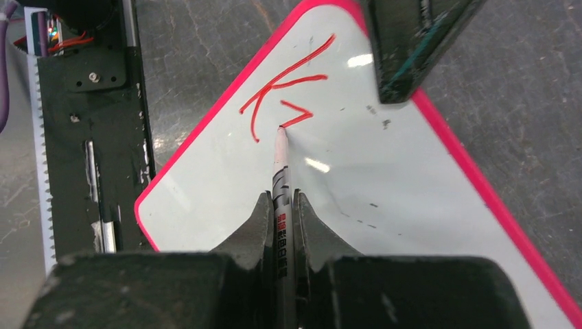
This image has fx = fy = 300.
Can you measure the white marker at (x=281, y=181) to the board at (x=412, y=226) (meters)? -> My estimate is 0.076 metres.
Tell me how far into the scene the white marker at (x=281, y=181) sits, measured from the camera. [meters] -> I'd say 0.151 metres.
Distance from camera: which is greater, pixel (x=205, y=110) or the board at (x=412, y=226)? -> It would be pixel (x=205, y=110).
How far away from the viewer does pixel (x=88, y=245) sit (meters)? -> About 0.336 metres.
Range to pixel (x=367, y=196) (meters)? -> The depth is 0.168 metres.
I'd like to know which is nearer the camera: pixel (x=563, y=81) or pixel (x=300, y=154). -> That would be pixel (x=300, y=154).
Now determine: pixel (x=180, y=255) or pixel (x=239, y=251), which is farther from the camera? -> Pixel (x=239, y=251), I'd say.
